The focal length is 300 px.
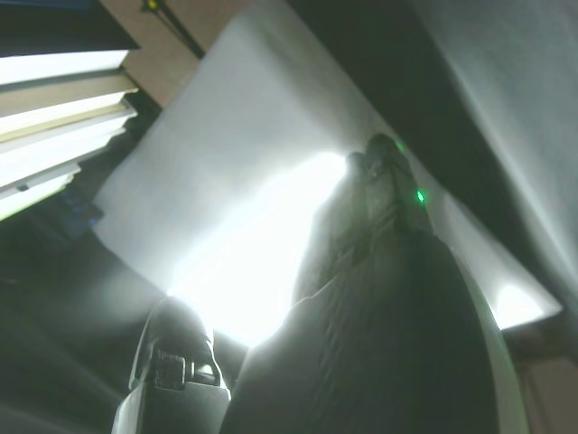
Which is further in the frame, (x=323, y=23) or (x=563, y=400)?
(x=563, y=400)

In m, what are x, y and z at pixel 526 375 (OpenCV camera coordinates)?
(1.265, 0.840, 1.703)

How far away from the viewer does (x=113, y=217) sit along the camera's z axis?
58.3cm

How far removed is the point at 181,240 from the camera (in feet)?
1.86

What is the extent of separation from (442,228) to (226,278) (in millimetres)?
453

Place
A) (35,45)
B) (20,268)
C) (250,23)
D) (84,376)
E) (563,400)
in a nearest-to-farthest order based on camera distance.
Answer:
1. (35,45)
2. (250,23)
3. (20,268)
4. (84,376)
5. (563,400)

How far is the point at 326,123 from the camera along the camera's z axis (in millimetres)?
402

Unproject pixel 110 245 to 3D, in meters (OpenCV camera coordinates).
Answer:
(-0.418, 0.031, 0.625)

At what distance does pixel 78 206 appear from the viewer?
56.4 cm

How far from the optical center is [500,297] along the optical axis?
2.252 feet

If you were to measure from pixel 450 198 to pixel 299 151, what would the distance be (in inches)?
12.88

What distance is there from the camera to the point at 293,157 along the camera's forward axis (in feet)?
1.41

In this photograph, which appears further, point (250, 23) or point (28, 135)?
point (250, 23)

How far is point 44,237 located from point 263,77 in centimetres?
52.7

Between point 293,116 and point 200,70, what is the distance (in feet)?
0.44

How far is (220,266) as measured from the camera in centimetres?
58.7

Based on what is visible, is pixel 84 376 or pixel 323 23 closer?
pixel 323 23

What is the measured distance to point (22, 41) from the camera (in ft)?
0.67

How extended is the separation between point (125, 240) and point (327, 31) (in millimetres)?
536

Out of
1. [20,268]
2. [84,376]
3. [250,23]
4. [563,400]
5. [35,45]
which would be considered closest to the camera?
[35,45]

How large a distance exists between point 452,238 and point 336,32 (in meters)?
0.44

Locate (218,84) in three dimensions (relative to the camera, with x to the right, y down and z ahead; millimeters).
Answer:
(-120, -194, 393)

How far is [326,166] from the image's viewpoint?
427 millimetres
